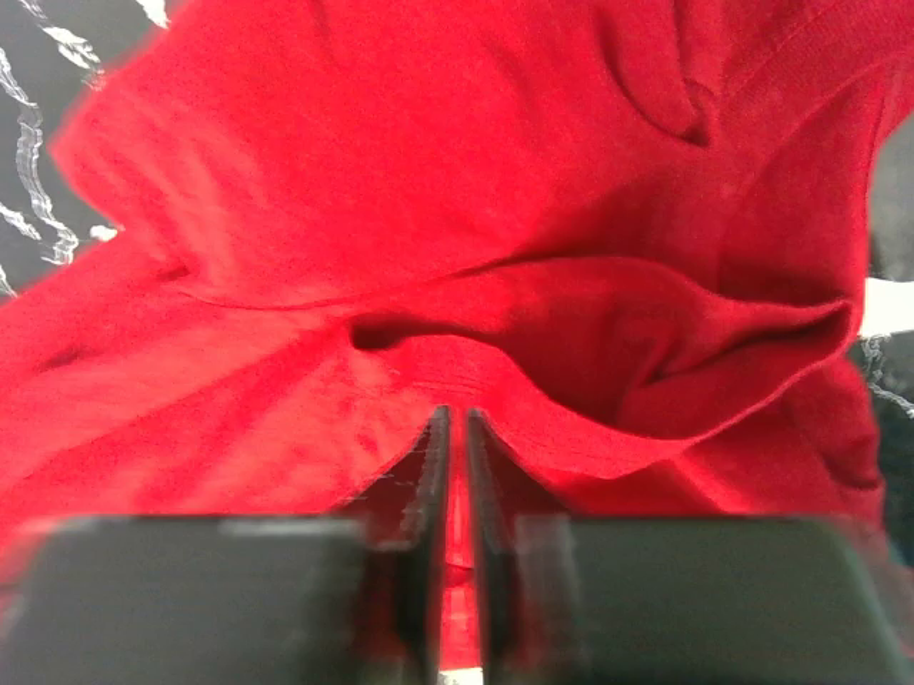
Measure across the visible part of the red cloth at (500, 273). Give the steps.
Real size ≈ 29.1 cm
Endpoints: (59, 273), (864, 273)
Size in pixels = 864 − 59 = 805 px
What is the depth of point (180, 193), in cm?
19.4
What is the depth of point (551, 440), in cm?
18.5
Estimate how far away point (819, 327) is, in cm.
16.0
